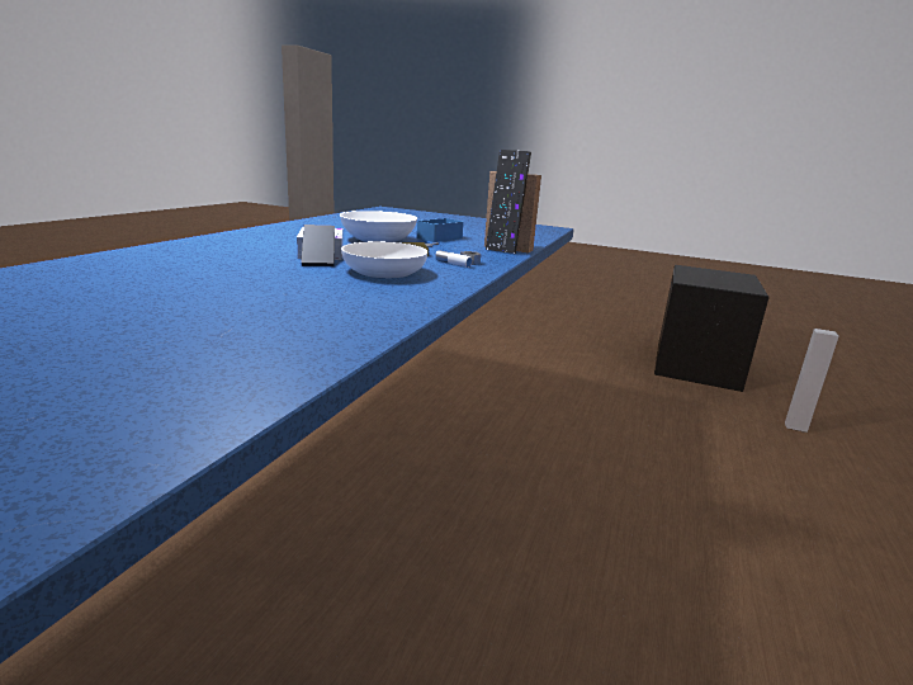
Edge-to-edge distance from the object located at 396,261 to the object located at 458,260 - 6cm
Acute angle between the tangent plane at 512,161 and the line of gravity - 10°
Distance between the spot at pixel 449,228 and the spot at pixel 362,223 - 21cm
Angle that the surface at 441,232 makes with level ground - 90°
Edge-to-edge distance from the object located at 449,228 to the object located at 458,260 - 17cm
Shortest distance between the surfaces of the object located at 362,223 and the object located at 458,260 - 13cm
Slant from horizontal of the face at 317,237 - 34°
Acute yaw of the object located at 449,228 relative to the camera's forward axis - 39°
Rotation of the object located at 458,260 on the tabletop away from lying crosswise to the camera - 36°
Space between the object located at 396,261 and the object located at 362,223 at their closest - 12cm
